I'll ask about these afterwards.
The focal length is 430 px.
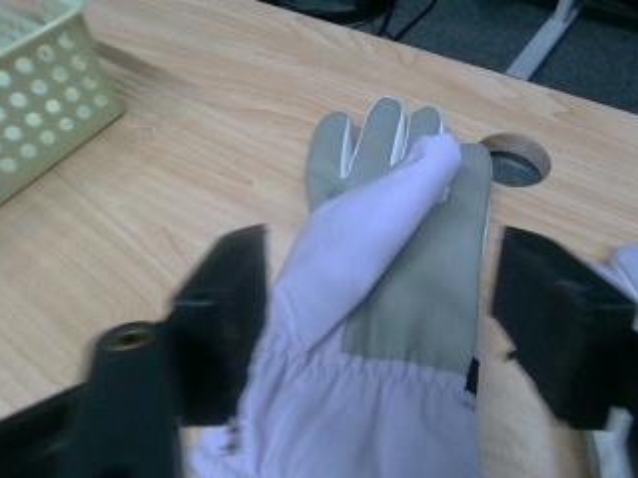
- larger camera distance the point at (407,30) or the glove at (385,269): the point at (407,30)
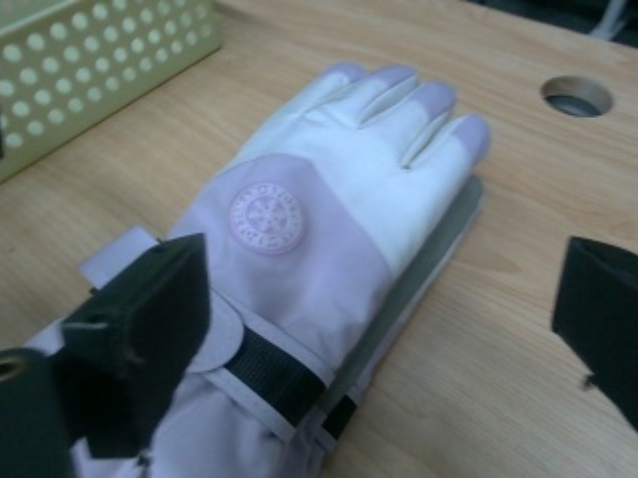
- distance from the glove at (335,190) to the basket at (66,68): 22cm
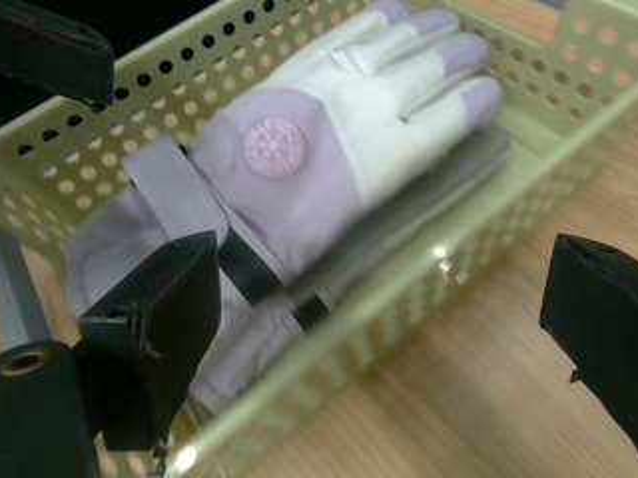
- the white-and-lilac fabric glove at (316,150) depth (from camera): 20cm
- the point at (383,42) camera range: 22cm
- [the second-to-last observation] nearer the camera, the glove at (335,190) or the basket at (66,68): the glove
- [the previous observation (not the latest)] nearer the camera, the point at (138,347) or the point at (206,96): the point at (138,347)
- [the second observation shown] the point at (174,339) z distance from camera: 8cm
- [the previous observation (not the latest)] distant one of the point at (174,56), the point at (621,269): the point at (174,56)
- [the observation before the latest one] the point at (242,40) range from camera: 39cm
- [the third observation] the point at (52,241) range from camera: 24cm
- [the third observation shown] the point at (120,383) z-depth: 7cm
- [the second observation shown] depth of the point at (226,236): 16cm
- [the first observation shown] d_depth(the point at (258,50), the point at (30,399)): 16cm
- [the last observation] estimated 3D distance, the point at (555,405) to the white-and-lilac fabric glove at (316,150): 16cm
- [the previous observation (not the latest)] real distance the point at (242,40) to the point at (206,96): 8cm
